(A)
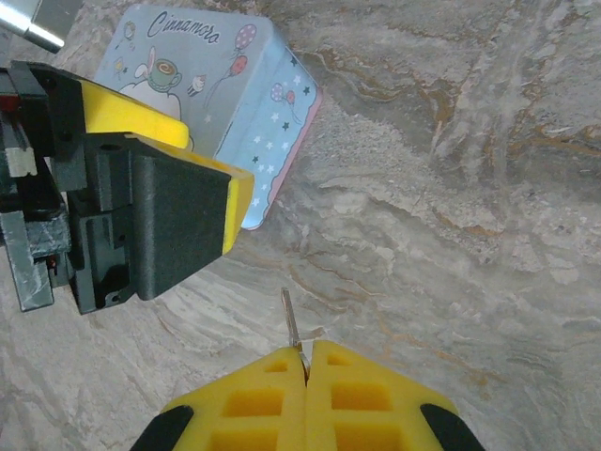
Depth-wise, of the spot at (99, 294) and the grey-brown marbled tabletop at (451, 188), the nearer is the spot at (99, 294).
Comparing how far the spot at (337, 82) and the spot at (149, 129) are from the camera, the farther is the spot at (337, 82).
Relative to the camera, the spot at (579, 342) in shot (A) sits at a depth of 0.175 m.
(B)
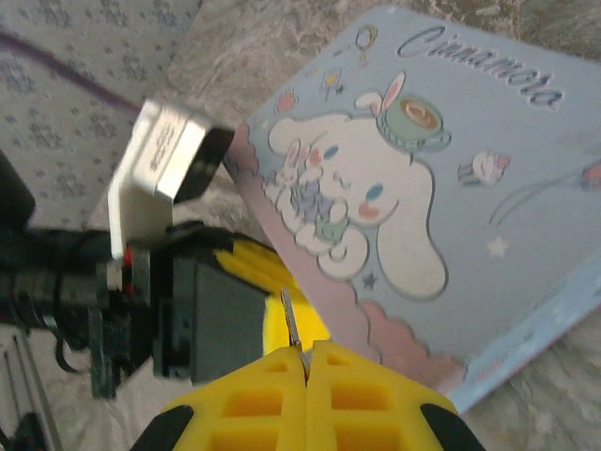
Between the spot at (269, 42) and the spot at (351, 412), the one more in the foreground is the spot at (351, 412).
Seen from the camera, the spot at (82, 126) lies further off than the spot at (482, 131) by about 0.458 m.
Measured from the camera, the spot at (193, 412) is 0.062 m away.
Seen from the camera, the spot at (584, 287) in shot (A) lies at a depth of 0.178 m.
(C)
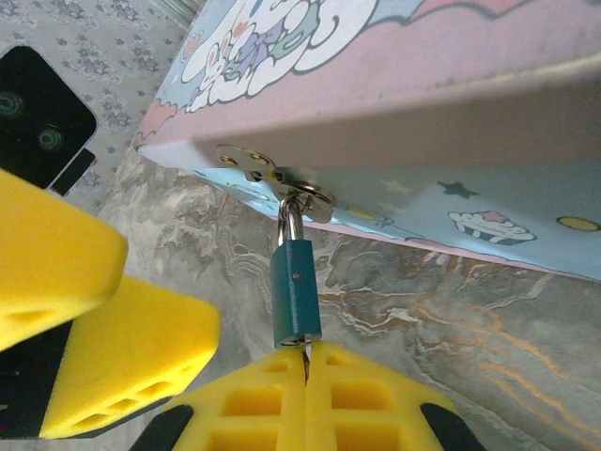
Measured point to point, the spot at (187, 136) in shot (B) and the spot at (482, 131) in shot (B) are 0.114 m apart.
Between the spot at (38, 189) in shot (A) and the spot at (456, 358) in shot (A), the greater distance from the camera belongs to the spot at (456, 358) in shot (A).
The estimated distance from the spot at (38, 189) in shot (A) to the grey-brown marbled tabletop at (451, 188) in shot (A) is 0.202 m.
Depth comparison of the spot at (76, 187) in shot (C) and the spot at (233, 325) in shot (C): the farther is the spot at (76, 187) in shot (C).
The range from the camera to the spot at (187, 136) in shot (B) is 0.148 m.
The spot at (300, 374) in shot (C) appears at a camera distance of 0.075 m.
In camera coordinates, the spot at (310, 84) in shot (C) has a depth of 0.063 m.
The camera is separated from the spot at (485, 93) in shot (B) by 0.141 m.
